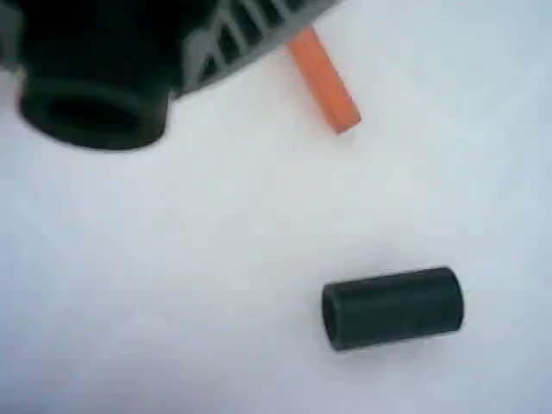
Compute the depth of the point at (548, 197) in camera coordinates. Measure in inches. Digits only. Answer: 9.6
